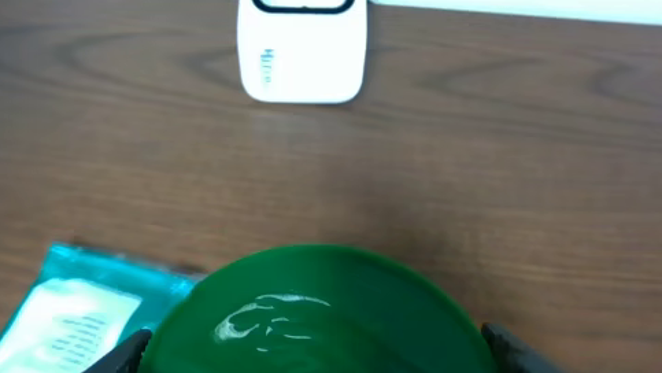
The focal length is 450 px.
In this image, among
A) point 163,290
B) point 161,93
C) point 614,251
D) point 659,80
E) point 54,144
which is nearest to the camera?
point 163,290

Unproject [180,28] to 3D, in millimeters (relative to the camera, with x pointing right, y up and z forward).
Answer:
(-135, 142, 398)

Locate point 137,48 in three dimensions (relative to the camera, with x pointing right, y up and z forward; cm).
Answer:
(-16.6, 11.8, 37.9)

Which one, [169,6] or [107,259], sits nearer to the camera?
[107,259]

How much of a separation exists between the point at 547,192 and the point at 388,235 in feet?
0.385

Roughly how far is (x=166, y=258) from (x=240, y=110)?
131mm

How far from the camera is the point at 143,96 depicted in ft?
1.131

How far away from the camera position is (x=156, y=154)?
1.019 ft

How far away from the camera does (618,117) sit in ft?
1.169

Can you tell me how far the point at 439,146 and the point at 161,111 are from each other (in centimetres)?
21.0

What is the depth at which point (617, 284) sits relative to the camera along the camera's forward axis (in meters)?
0.270

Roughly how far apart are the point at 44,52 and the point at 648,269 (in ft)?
1.568

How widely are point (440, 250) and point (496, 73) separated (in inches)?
7.17

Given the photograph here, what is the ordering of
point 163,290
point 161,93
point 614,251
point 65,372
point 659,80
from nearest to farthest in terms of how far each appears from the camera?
point 65,372, point 163,290, point 614,251, point 161,93, point 659,80

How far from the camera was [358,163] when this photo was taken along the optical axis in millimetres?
315

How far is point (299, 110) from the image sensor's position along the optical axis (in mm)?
344

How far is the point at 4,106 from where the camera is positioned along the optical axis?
1.087ft

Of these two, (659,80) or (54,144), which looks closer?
(54,144)

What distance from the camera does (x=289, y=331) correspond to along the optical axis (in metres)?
0.081

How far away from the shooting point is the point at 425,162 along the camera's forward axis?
0.319 meters

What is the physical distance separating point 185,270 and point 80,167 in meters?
0.115

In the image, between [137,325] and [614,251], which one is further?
[614,251]

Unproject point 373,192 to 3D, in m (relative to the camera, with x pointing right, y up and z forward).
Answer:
(0.028, -0.004, 0.301)
